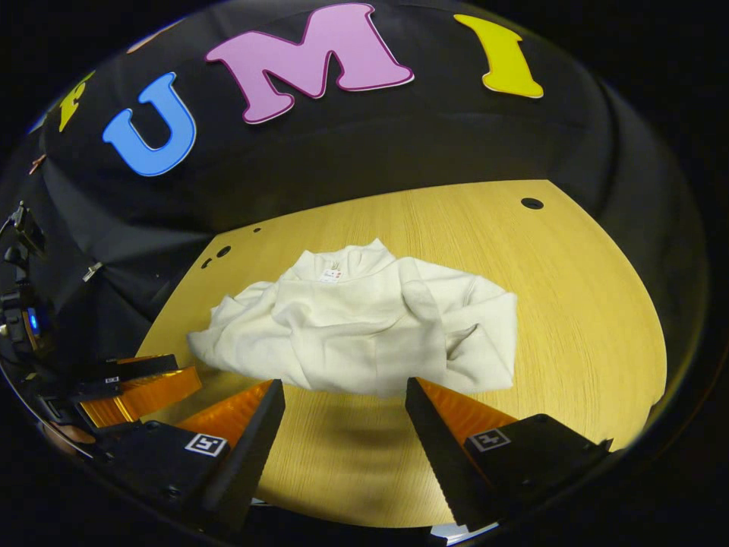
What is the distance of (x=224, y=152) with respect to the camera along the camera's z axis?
0.441m

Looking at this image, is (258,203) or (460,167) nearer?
(460,167)

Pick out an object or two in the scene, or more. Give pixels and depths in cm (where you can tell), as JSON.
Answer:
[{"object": "garment", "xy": [370, 324], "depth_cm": 33.1}, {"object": "table", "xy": [582, 304]}]

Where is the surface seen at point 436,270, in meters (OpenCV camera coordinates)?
(0.116, -0.005, 0.382)

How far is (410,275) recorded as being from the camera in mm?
389

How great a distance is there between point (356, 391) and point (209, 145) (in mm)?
622

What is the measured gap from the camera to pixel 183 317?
0.476m

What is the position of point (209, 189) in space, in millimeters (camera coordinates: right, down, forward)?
(-422, -271, 539)

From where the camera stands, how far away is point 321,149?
50.1cm

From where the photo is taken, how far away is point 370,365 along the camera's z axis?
284 millimetres

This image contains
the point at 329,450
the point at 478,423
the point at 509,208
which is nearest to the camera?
the point at 478,423

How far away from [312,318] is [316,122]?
1.512 ft

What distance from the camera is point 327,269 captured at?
0.455m

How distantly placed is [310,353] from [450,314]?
0.660ft

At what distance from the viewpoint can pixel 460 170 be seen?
0.563 metres

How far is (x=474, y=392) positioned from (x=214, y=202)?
0.771 metres

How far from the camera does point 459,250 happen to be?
0.423 m

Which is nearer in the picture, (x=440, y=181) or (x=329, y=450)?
(x=329, y=450)
